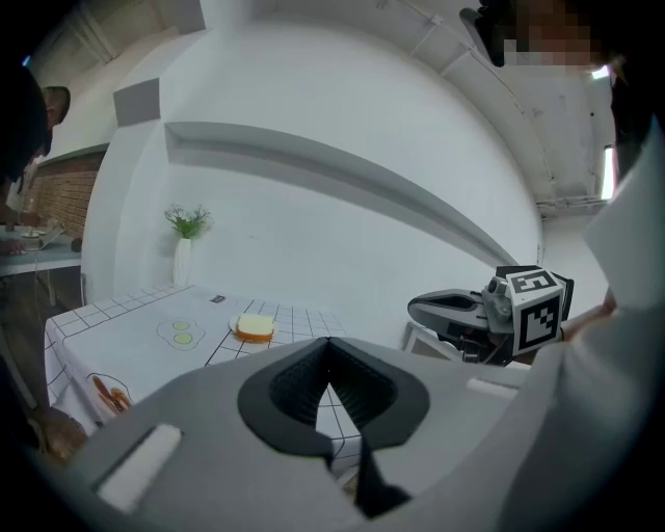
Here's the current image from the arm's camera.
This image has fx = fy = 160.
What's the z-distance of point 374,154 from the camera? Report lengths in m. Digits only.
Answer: 0.610
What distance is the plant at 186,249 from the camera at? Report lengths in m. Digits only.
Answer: 0.535
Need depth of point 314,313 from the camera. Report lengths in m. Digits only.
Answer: 0.728
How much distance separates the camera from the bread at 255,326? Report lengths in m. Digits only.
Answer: 0.420
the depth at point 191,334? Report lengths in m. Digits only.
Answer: 0.302
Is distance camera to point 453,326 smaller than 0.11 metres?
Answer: no
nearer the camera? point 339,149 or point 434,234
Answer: point 339,149
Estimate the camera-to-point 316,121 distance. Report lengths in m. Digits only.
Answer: 0.536
